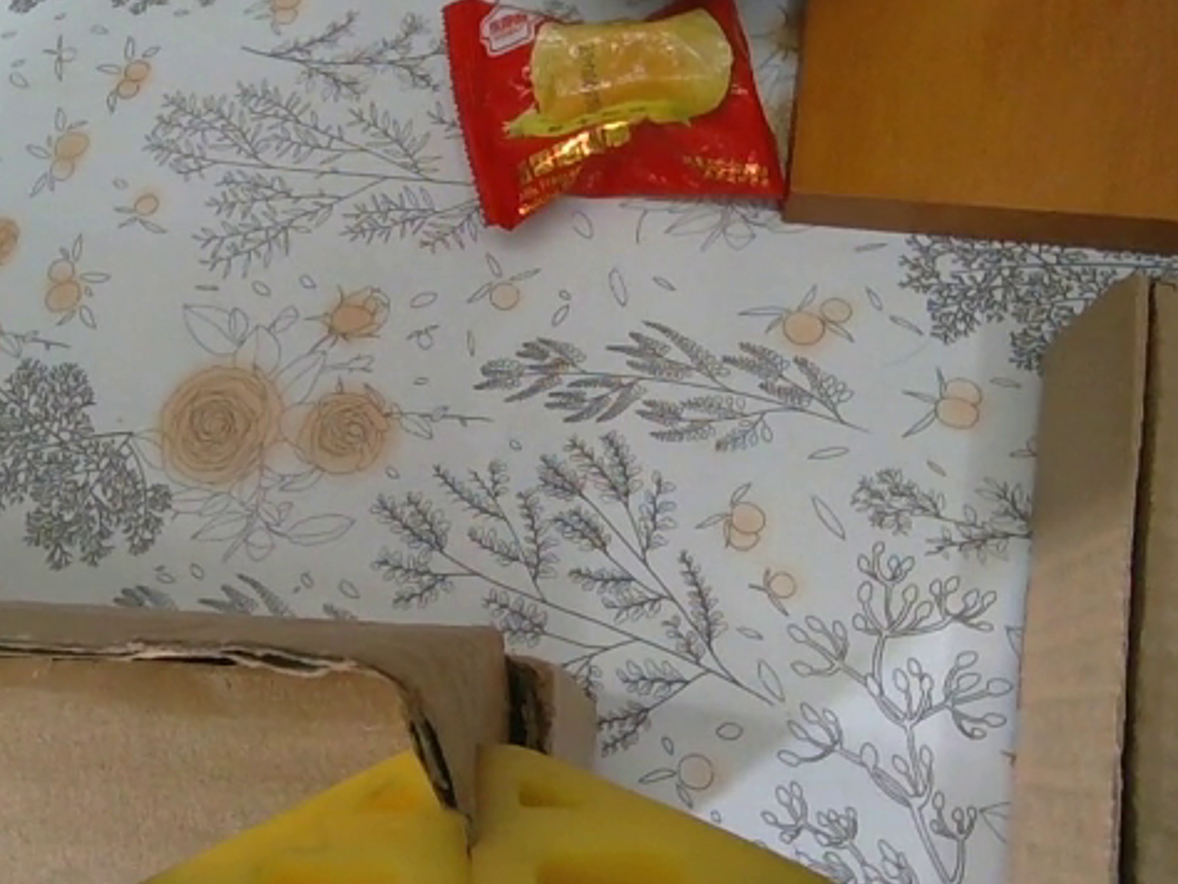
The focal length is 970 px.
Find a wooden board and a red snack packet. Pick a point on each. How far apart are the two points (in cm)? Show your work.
Wooden board: pixel (1042, 90), depth ≈ 27.7 cm
Red snack packet: pixel (552, 140), depth ≈ 29.1 cm
Offset across the image ≈ 14.1 cm
Depth offset = 29.1 - 27.7 = 1.4 cm
Total distance = sqrt(offset across the image^2 + depth offset^2) = sqrt(14.1^2 + 1.4^2) = 14.2 cm
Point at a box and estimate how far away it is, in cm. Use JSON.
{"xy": [1127, 843], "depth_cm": 18.6}
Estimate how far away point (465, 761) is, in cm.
8.0
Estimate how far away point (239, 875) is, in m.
0.068
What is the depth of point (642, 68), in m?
0.294
